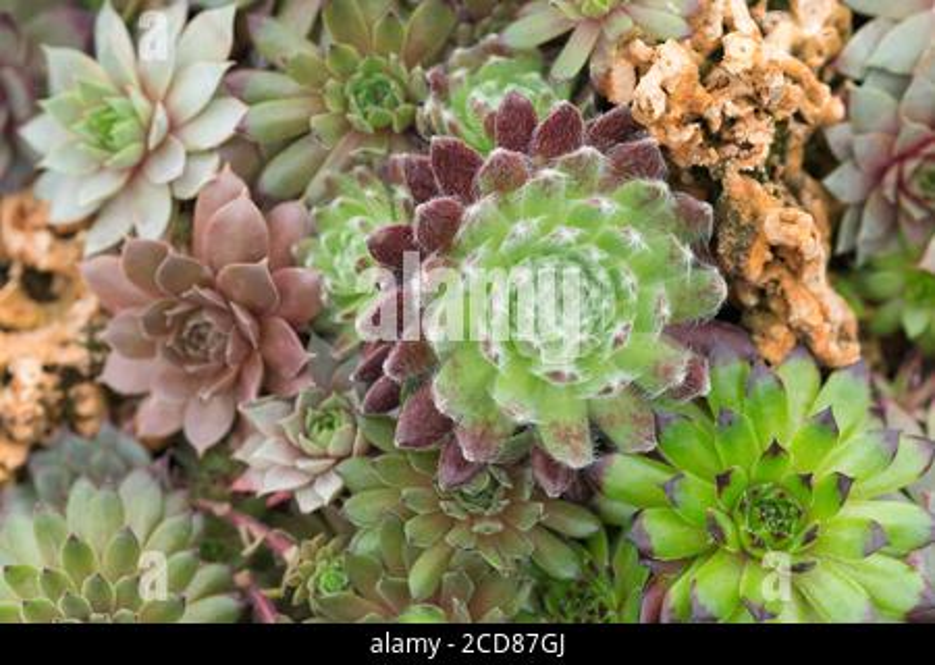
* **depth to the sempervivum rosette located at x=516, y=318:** 28.3cm
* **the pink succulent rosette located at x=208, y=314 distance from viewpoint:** 33.1cm
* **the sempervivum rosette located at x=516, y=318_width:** 6.4cm
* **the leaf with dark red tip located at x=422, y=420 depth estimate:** 29.6cm
